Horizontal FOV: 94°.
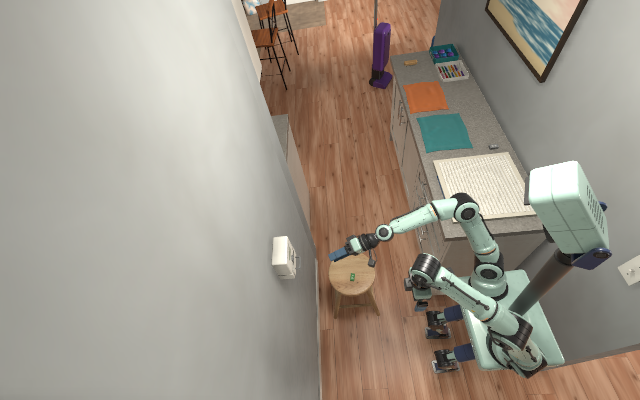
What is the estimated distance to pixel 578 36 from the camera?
1.157 metres

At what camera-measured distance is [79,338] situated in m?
0.333

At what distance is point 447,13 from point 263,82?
7.779 feet

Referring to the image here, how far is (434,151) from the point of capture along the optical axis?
5.731 ft

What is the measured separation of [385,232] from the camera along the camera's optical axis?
112.7 cm

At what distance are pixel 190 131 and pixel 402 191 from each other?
91.25 inches

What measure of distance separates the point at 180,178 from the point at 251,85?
0.663 m

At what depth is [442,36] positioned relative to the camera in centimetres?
257.3

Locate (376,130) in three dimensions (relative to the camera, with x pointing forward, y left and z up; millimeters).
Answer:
(3193, -599, 736)

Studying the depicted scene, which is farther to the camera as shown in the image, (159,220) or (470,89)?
(470,89)

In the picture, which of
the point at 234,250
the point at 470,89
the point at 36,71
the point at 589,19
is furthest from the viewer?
the point at 470,89

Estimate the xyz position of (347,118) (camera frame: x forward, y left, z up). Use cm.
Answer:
(336.3, -30.7, 90.9)

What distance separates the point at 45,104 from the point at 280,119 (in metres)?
1.837

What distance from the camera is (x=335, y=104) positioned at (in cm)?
352.9

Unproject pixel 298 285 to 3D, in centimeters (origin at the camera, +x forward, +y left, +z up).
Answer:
(159.4, 11.4, -45.2)

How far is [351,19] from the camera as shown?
4.623 metres

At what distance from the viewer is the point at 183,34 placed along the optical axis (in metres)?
0.641

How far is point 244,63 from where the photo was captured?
3.459 ft

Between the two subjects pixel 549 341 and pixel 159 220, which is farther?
pixel 549 341

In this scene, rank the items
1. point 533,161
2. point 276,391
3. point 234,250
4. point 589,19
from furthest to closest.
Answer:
point 533,161 → point 589,19 → point 276,391 → point 234,250

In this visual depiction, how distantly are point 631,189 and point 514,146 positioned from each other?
2.333 ft

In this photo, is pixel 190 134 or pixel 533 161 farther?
pixel 533 161

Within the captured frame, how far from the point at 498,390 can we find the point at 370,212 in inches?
57.67
